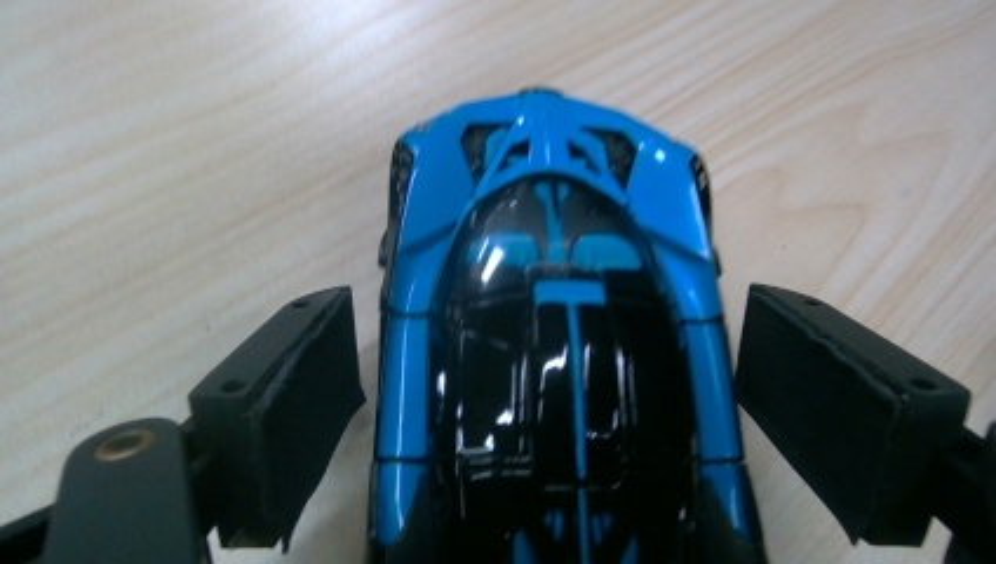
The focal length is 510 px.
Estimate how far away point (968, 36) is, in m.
0.166
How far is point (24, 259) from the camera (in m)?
0.117
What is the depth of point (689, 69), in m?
0.153
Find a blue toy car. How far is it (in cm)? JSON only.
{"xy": [557, 452], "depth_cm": 7.1}
